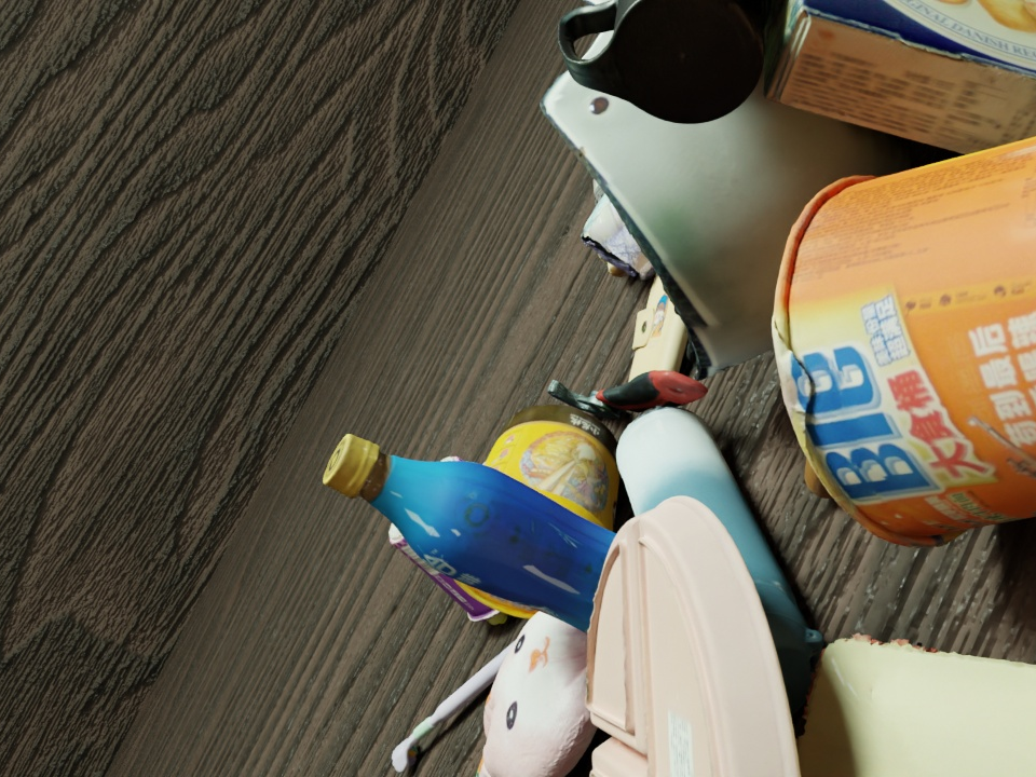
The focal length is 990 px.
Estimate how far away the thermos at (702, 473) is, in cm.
53.2
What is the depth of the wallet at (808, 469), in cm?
47.0
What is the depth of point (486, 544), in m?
0.523
